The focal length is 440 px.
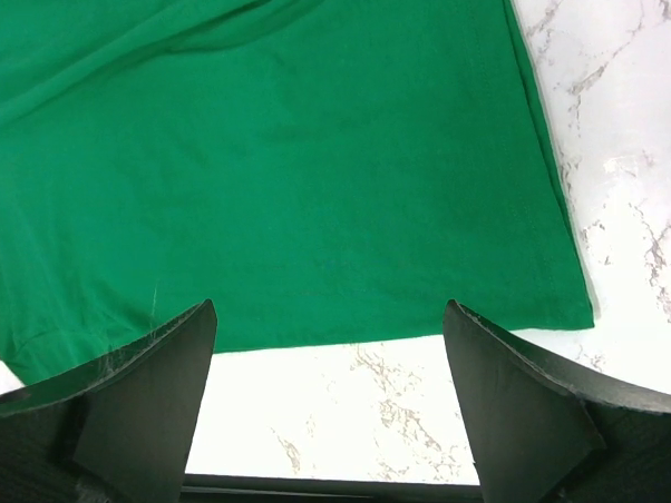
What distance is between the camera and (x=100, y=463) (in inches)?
2.99

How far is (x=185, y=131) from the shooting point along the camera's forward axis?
0.299 meters

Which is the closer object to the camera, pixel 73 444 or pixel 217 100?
pixel 73 444

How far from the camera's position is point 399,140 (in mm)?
235

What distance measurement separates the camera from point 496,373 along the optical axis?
10.1cm

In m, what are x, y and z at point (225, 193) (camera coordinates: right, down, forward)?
(-0.074, -0.039, 0.293)

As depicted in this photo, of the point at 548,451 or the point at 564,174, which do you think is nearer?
the point at 548,451

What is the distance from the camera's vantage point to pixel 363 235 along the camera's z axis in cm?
25.6

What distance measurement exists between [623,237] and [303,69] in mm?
188

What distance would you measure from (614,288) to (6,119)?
48.7cm

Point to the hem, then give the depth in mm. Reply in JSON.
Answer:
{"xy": [391, 335], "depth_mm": 263}

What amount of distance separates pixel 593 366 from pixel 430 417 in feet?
0.316

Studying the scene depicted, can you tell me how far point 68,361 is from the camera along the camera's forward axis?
16.60 inches

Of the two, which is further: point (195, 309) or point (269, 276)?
point (269, 276)

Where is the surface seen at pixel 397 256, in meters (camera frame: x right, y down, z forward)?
(0.035, 0.003, 0.249)

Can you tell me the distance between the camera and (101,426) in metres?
0.076

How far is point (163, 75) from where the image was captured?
29.8 cm

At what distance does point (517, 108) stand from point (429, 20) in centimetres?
6.2
